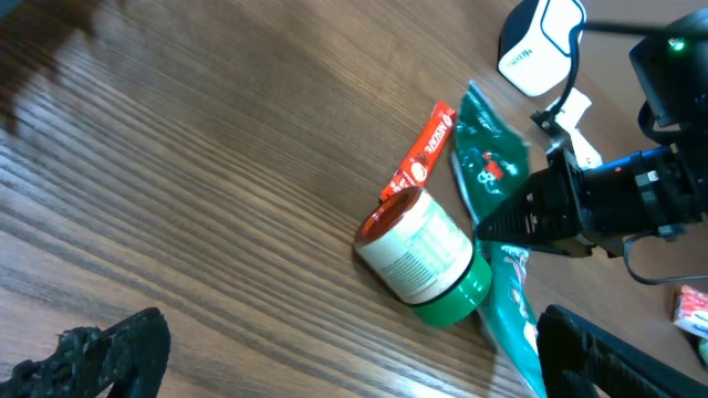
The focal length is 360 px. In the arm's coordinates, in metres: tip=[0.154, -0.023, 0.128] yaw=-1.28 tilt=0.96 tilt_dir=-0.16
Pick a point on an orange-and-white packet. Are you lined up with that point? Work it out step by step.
Orange-and-white packet: pixel (414, 170)
Spot straight below the gripper: (224, 332)
Gap right in the picture ≈ 0.145 m
Gap up in the picture ≈ 0.139 m
Picture right, in the arm's axes = (cos(yaw), sin(yaw)) = (cos(-1.28), sin(-1.28)) = (0.287, -0.958)
Picture up, in the arm's axes = (-sin(yaw), cos(yaw)) = (0.958, 0.287)
Move = gap right · picture right + gap up · picture up = 0.145 · (0.287, -0.958) + 0.139 · (0.958, 0.287) = (0.175, -0.099) m
New position = tip + move = (0.154, -0.023) + (0.175, -0.099) = (0.329, -0.122) m
Distance to move = √(0.175² + (-0.099)²) = 0.201 m
Lined up (within 0.02 m)? 0.201 ≥ 0.02, so no
